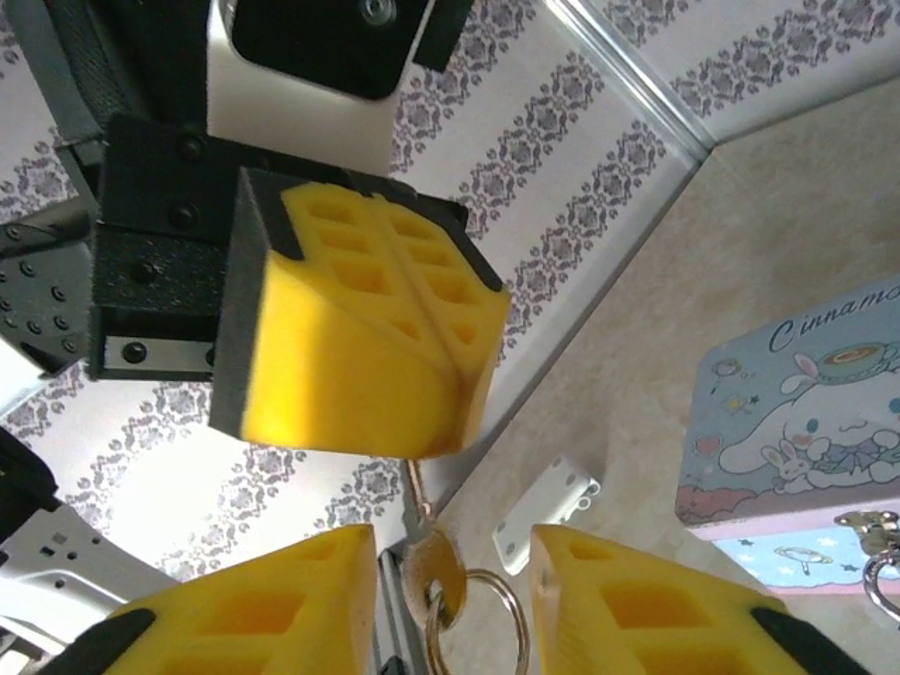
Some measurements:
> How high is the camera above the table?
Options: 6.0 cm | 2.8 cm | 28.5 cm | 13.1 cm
28.5 cm
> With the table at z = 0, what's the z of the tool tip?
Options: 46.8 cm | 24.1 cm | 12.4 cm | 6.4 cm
24.1 cm
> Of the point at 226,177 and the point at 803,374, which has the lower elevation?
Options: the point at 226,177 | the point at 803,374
the point at 803,374
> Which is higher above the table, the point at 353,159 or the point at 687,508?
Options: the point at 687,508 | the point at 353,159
the point at 353,159
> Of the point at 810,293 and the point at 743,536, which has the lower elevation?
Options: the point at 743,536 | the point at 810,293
the point at 810,293
